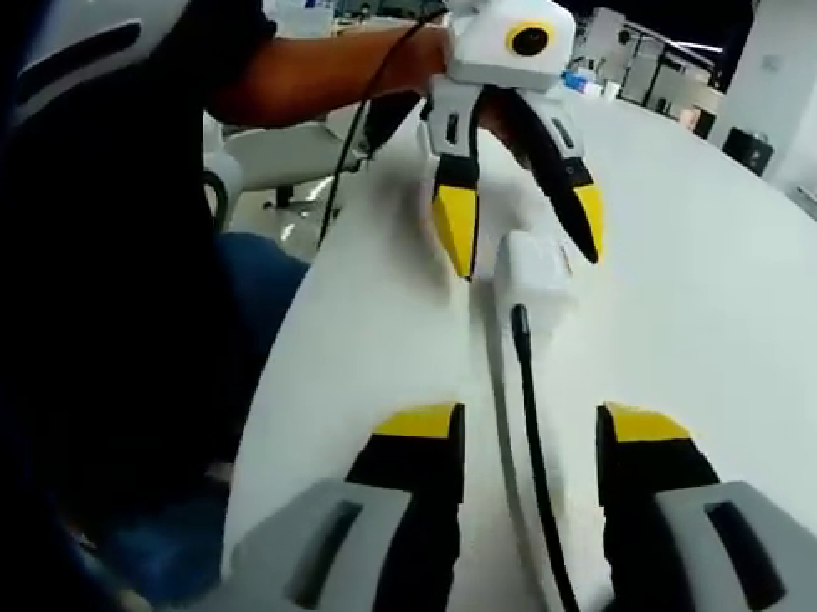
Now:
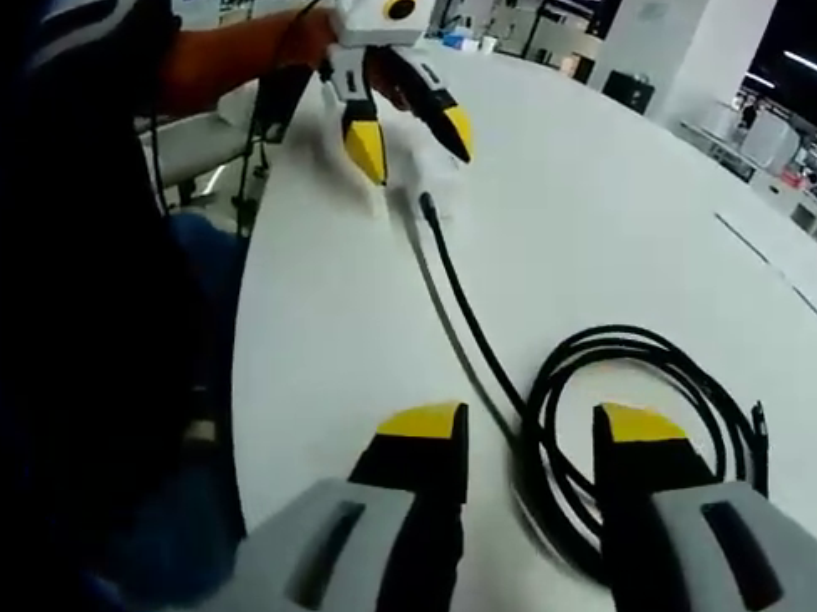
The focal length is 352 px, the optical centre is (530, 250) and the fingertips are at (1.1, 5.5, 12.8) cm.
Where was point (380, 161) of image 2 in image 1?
[468, 248]
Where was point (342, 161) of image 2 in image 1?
[428, 227]
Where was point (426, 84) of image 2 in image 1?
[555, 147]
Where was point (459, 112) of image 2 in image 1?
[593, 193]
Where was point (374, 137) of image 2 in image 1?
[465, 214]
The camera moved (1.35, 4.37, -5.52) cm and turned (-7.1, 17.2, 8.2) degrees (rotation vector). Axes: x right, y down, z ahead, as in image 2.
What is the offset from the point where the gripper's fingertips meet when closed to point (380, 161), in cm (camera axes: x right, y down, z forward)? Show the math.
In image 1: (468, 248)
Lens distortion: too large to triangulate
Estimated depth ≈ 23.2 cm
Right of the camera ≈ -10.8 cm
Down from the camera ≈ -6.4 cm
From the fingertips = (right, down, depth) - fingertips = (-10.8, -6.4, 23.2) - (1.1, 5.5, 12.8) = (-11.9, -11.9, 10.4) cm
Between the fingers? no
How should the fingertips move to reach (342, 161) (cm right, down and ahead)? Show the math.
In image 1: (428, 227)
Lens distortion: too large to triangulate
Estimated depth ≈ 27.2 cm
Right of the camera ≈ -16.6 cm
Down from the camera ≈ -7.9 cm
From the fingertips = (right, down, depth) - fingertips = (-16.6, -7.9, 27.2) - (1.1, 5.5, 12.8) = (-17.7, -13.4, 14.4) cm
Between the fingers? no
